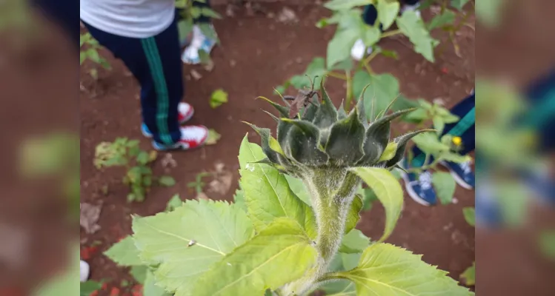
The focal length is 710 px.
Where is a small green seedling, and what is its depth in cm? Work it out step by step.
Position in the image: (131, 165)
Opposite edges: (100, 143), (170, 186)
Size in pixels = sqrt((170 - 100)^2 + (186 - 143)^2) = 82 px
Actual size: about 29.5 cm
Distance from the camera = focal length * actual size / size in pixels = 710 * 29.5 / 82 = 255.4 cm
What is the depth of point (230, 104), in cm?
276.9
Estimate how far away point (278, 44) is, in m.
2.950
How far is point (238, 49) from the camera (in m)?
2.934
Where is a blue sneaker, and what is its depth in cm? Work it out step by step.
Position in the image: (186, 138)
Opposite edges: (143, 135), (207, 137)
Size in pixels = sqrt((207 - 143)^2 + (137 - 135)^2) = 64 px
Actual size: about 23.9 cm
Distance from the camera = focal length * actual size / size in pixels = 710 * 23.9 / 64 = 265.1 cm
